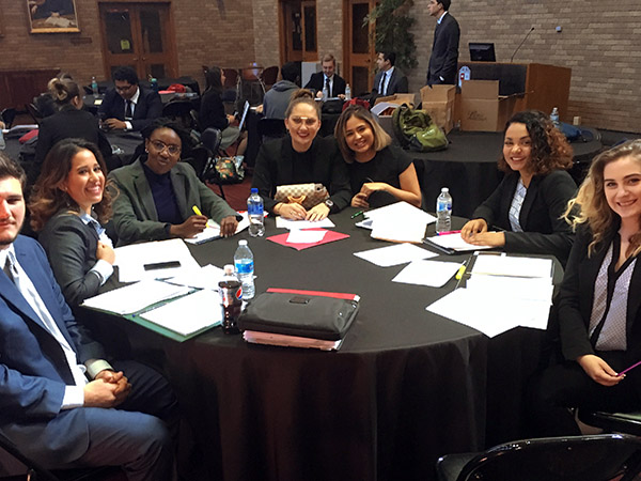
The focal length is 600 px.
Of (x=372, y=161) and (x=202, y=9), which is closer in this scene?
(x=372, y=161)

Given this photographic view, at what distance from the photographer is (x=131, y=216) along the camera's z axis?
119 inches

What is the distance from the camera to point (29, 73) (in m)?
11.8

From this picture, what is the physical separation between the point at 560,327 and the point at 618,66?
22.4ft

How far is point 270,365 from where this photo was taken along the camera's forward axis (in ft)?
5.88

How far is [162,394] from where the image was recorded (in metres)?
2.07

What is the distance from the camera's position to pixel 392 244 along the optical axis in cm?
274

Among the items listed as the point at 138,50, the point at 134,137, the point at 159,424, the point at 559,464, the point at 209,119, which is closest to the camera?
the point at 559,464

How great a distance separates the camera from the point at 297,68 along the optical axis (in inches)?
373

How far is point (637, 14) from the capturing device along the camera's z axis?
7371 millimetres

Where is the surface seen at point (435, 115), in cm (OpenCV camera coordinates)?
(105, -113, 545)

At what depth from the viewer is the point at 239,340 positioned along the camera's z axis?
1.85 meters

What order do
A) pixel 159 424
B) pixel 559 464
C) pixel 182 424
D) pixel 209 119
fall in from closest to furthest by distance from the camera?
1. pixel 559 464
2. pixel 159 424
3. pixel 182 424
4. pixel 209 119

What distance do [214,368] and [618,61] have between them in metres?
7.67

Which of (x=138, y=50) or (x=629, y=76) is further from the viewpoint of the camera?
(x=138, y=50)

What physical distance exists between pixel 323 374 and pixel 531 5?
8.19 m

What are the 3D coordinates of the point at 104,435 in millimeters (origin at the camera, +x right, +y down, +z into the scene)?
(-635, 572, 1753)

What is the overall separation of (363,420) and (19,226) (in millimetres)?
1233

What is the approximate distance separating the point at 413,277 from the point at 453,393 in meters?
0.56

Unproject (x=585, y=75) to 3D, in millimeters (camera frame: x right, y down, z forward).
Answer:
(3589, -2231, 8078)

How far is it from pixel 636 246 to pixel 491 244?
72 cm

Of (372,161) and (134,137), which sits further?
(134,137)

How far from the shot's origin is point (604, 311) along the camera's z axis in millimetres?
2082
